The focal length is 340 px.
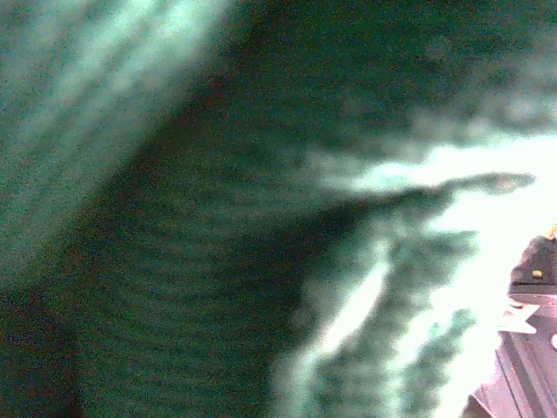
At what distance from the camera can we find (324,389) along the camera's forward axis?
2.32 inches

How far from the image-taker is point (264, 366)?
0.061 meters

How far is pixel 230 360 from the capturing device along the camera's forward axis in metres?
0.062

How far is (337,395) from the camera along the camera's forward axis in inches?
2.31
